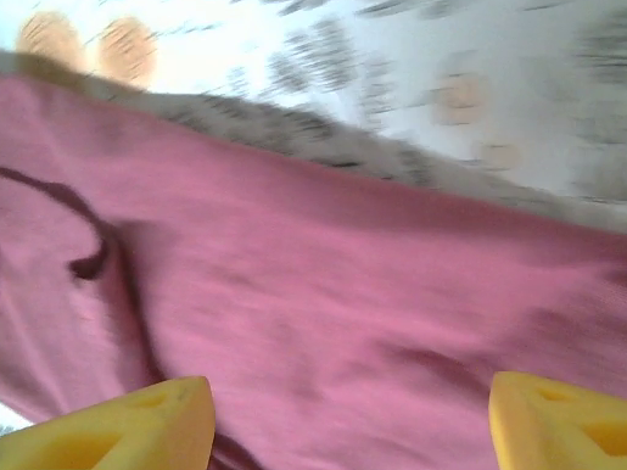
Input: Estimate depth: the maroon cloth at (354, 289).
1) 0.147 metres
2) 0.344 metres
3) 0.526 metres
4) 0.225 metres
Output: 1
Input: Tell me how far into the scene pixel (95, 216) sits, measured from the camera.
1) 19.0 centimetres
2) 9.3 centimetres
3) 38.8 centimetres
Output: 1
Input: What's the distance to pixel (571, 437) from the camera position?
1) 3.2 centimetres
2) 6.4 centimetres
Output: 2
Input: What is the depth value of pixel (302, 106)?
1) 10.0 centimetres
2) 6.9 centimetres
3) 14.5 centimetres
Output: 3
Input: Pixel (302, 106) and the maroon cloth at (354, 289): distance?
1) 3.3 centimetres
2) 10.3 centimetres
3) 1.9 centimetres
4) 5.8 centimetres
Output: 4
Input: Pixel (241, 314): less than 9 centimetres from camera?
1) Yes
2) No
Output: 2
